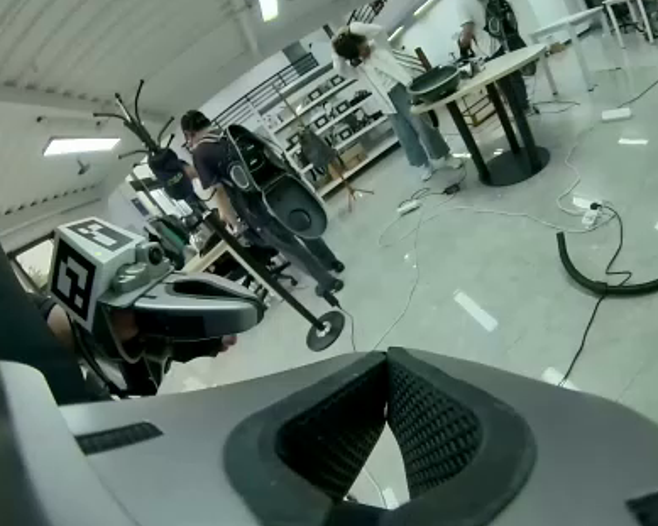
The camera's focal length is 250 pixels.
Operator: How much more remote from the camera is the surface at (374,176) than the surface at (606,117)? Answer in a sentence.
Robot: From the viewpoint, the surface at (374,176) is farther than the surface at (606,117) by approximately 2.25 metres.
Operator: How much more remote from the camera is the surface at (389,219) than the surface at (393,301)? Answer in a sentence.
Robot: From the viewpoint, the surface at (389,219) is farther than the surface at (393,301) by approximately 0.71 metres.
Operator: How much more remote from the camera is the surface at (359,176) than the surface at (449,207)? Answer in a sentence.
Robot: From the viewpoint, the surface at (359,176) is farther than the surface at (449,207) by approximately 1.95 metres.
